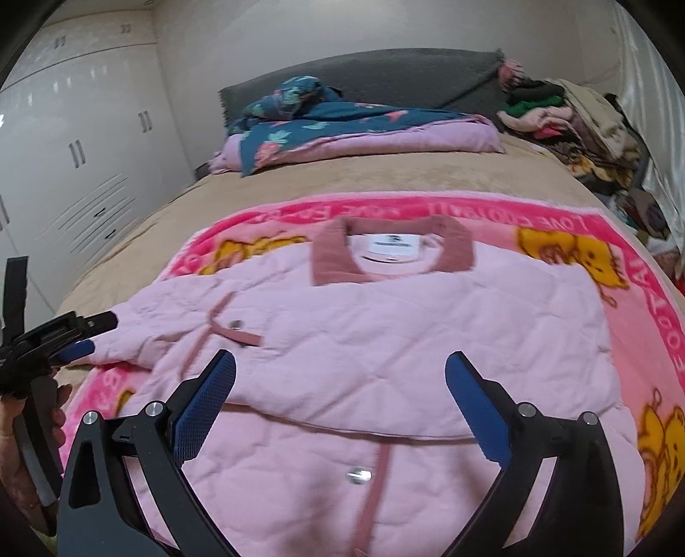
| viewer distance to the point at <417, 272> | 0.325 metres. |
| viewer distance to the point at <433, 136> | 0.918 metres. |
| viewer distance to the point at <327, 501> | 0.141 metres. |
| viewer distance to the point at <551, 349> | 0.169 metres. |
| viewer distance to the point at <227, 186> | 1.096 metres. |
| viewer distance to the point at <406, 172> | 0.766 metres. |
